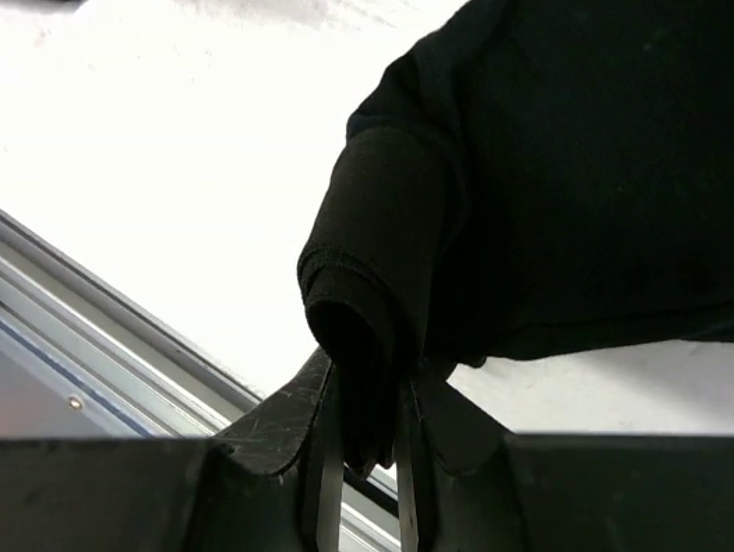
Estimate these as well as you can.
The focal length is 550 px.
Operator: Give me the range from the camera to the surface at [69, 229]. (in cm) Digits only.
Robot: 25.7
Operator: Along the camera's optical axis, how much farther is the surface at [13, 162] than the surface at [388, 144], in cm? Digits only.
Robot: 12.9
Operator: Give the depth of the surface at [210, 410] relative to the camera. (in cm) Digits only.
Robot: 27.4
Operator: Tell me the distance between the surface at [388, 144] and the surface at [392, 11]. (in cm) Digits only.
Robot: 3.9
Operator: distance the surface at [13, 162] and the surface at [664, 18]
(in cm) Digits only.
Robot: 26.7
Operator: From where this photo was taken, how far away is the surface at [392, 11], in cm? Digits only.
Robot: 13.7
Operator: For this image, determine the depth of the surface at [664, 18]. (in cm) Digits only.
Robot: 10.5
